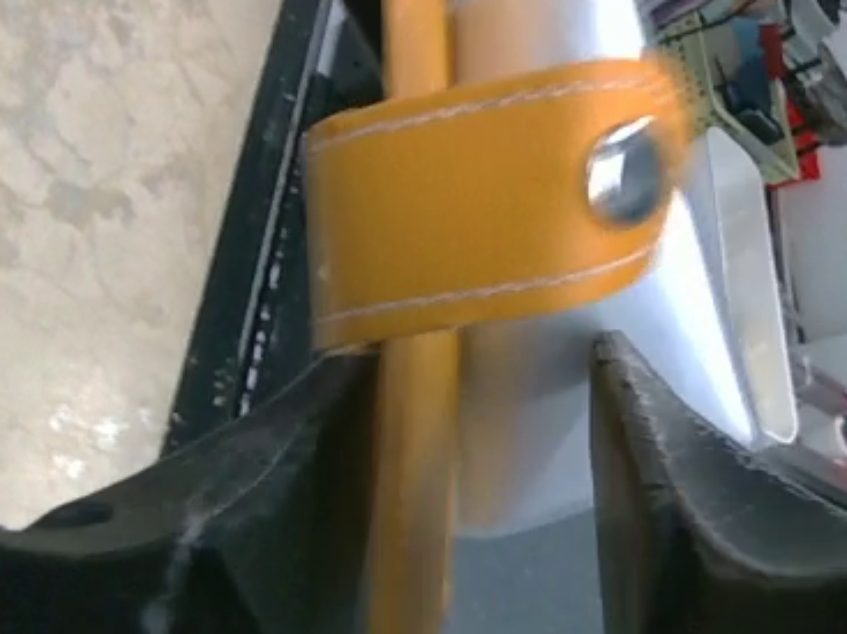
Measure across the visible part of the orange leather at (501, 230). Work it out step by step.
Actual size ≈ 3.2 cm
Edges: (477, 85), (516, 317)
Apparent size = √((516 − 477)² + (317 − 85)²) = 235 px
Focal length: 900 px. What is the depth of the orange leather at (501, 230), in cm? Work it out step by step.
Depth = focal length × actual size ÷ apparent size = 900 × 3.2 ÷ 235 = 12.3 cm
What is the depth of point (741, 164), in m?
0.976
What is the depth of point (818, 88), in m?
2.005
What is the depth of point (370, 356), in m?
0.128
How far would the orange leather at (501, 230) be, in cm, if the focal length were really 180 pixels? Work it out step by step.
Depth = focal length × actual size ÷ apparent size = 180 × 3.2 ÷ 235 = 2.5 cm
